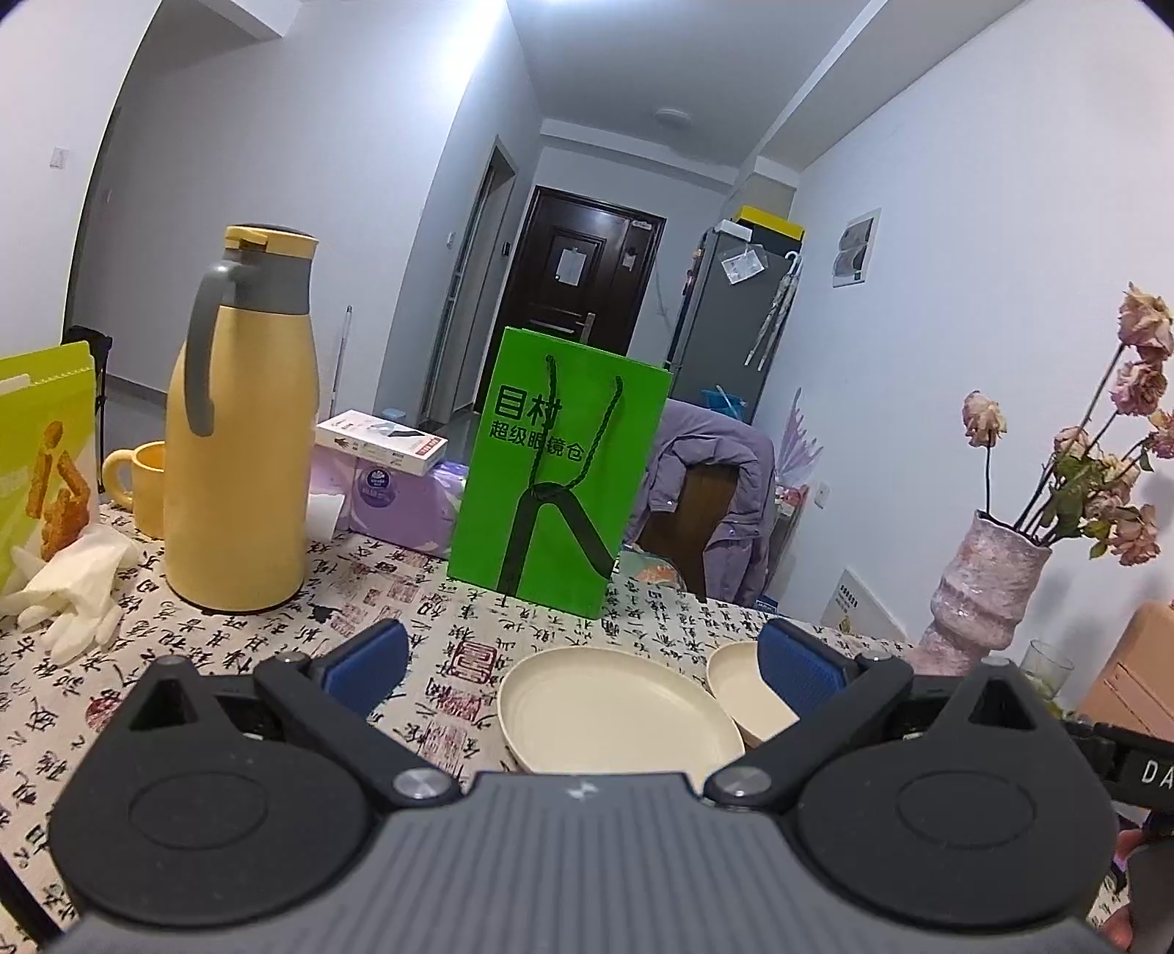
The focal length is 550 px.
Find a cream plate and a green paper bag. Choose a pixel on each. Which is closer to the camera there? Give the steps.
Cream plate: pixel (577, 710), depth ~ 43.9 cm
Green paper bag: pixel (560, 455), depth ~ 55.6 cm
Comparison: 43.9 < 55.6
Closer to the camera: cream plate
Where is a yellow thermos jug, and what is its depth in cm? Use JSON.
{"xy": [242, 398], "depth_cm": 35.2}
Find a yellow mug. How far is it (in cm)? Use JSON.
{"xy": [144, 498], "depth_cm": 43.6}
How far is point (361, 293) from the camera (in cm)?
258.2
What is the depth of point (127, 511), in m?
0.465
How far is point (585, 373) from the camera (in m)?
0.533
